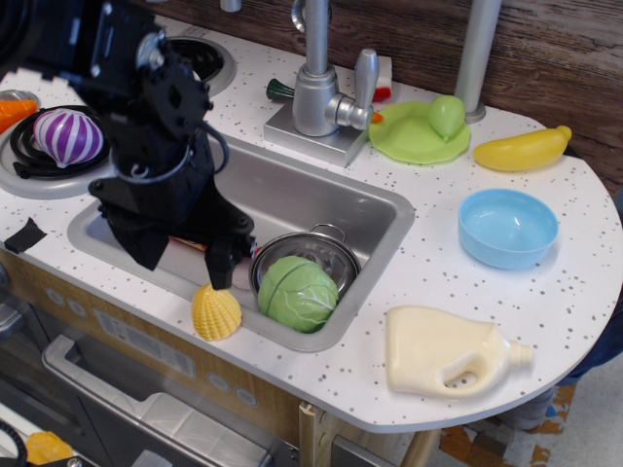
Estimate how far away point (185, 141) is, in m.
0.289
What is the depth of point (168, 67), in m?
0.255
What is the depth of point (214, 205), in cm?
33.8
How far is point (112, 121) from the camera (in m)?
0.273
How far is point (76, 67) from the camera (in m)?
0.217
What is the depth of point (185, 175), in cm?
31.7
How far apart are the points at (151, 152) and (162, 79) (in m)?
0.043
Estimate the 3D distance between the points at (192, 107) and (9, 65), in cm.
11.6
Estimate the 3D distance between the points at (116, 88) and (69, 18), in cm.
3.3
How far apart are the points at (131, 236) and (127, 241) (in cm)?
0.8
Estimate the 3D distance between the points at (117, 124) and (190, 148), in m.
0.048
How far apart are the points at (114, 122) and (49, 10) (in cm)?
10.2
